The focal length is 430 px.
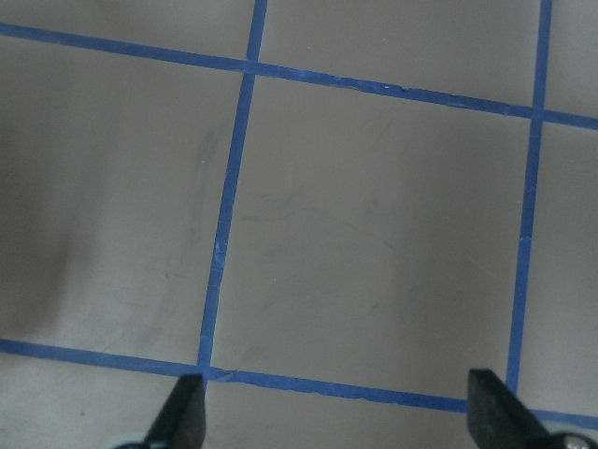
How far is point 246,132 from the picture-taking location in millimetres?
344

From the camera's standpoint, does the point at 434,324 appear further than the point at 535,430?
Yes

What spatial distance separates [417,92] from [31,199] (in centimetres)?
31.4

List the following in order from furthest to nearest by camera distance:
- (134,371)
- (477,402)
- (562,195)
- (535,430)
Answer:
(562,195) > (134,371) > (477,402) > (535,430)

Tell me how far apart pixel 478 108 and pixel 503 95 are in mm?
24

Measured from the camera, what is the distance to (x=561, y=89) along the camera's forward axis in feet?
1.182

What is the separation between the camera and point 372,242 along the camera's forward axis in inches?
13.47

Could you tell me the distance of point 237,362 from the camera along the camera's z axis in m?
0.330

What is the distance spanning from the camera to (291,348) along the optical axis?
0.332 metres

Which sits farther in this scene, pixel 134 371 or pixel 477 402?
pixel 134 371

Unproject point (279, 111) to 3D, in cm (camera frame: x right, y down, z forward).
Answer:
(-1.7, -9.0, 34.7)

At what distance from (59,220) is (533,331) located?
14.89 inches

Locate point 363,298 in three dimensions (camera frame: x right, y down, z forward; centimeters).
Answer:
(4.9, 5.8, 33.8)

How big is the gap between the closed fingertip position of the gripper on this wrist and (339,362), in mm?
181

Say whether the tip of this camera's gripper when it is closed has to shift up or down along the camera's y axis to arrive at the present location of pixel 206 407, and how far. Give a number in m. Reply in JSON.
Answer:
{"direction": "down", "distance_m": 0.079}

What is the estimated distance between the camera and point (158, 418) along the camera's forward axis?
11.7cm

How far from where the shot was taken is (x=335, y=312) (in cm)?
33.6

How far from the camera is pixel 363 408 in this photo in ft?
1.087

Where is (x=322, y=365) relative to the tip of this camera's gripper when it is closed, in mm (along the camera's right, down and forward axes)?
(5, 50, 172)

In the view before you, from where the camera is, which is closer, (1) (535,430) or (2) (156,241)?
(1) (535,430)

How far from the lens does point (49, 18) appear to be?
13.52 inches

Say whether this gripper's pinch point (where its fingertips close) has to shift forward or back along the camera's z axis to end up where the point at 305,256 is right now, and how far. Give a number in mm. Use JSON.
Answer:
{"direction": "forward", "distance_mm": 179}

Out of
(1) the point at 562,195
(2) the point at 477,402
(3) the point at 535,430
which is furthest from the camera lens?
(1) the point at 562,195

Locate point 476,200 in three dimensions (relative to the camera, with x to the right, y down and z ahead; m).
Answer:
(0.141, -0.019, 0.349)

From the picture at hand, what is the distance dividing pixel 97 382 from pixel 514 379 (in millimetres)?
319

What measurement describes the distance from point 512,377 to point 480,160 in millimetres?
173

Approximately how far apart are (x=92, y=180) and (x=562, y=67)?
1.288ft
